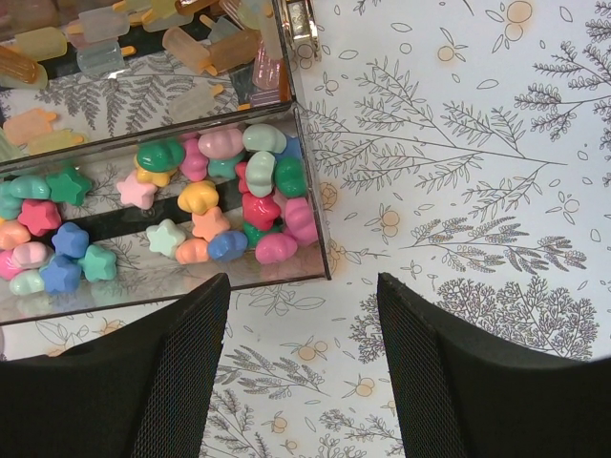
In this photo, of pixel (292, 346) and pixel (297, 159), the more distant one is pixel (292, 346).
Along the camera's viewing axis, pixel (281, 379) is 26.1 centimetres out.
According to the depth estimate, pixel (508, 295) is 23.5 centimetres from the camera.
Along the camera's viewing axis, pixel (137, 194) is 21.9 centimetres out.
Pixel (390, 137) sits 21.9 centimetres from the camera.
